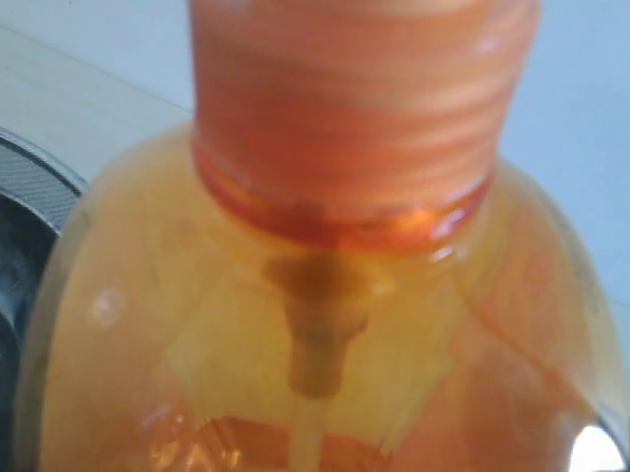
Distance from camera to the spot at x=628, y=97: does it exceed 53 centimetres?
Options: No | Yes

No

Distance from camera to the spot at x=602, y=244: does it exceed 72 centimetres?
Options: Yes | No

No

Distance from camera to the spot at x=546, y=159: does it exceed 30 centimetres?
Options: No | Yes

Yes

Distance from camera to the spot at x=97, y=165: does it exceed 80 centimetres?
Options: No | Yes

No

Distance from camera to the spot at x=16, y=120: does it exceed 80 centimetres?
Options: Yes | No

No

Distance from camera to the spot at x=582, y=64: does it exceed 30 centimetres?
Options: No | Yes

Yes

